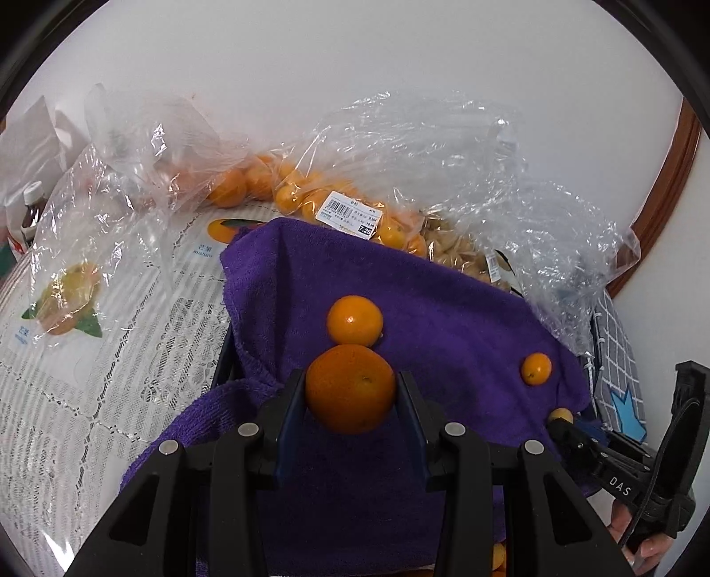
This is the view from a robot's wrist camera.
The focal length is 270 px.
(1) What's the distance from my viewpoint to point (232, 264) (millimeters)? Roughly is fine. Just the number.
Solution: 161
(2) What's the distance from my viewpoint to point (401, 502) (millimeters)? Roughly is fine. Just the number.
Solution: 119
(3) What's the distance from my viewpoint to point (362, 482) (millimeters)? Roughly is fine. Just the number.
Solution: 122
